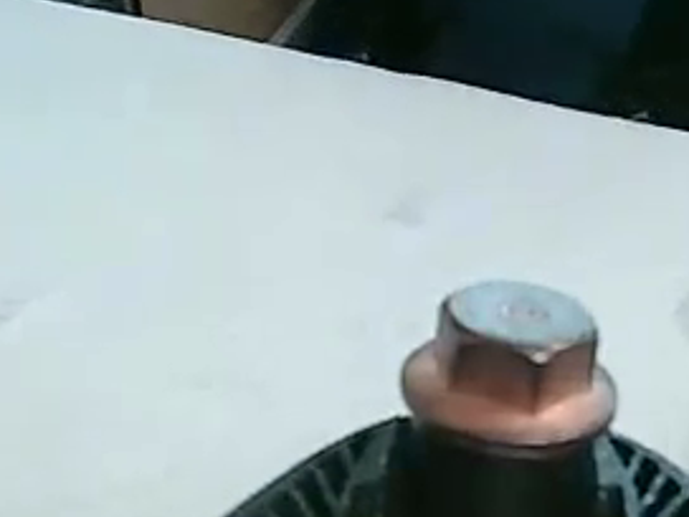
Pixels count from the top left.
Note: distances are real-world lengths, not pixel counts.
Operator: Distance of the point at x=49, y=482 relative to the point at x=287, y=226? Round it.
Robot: That's roughly 14 cm.
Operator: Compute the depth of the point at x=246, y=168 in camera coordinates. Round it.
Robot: Approximately 46 cm.
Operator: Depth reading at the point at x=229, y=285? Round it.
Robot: 40 cm from the camera.
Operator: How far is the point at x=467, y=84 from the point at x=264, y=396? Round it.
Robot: ~26 cm
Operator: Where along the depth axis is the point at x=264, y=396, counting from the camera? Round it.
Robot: I'd estimate 35 cm.
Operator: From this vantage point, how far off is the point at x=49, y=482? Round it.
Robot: About 33 cm.
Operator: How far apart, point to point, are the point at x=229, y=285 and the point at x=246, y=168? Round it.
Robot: Just about 7 cm.
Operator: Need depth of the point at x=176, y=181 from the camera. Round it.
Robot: Somewhere near 45 cm.
